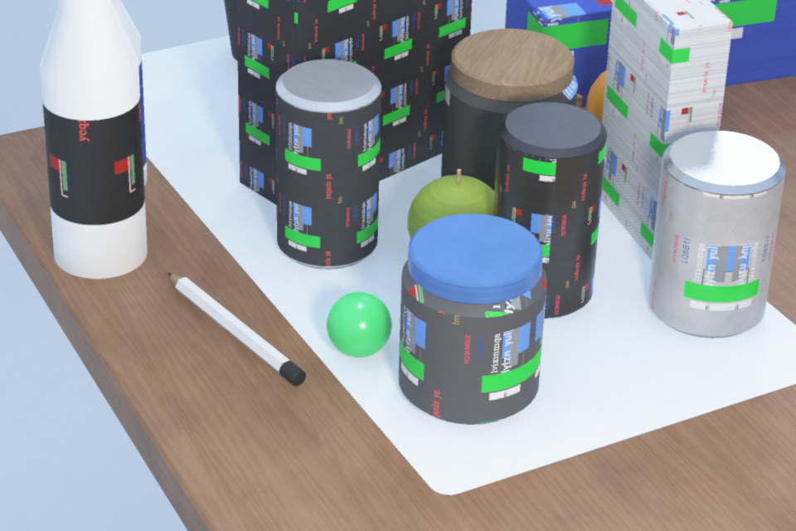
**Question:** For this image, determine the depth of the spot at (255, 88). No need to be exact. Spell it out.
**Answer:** One hundred thirty-eight centimetres

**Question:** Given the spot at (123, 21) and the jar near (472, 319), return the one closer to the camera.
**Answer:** The jar near (472, 319)

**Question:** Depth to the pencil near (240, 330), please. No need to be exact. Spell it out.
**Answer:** One hundred twenty-seven centimetres

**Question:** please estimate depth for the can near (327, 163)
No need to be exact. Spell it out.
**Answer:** One hundred thirty centimetres

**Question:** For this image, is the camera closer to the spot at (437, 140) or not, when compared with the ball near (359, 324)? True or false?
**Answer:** False

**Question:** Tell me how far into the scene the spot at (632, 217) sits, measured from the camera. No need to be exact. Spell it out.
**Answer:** One hundred thirty-nine centimetres

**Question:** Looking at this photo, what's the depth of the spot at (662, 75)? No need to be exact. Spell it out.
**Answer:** One hundred thirty-one centimetres

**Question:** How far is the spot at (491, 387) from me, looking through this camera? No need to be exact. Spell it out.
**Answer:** One hundred twenty centimetres

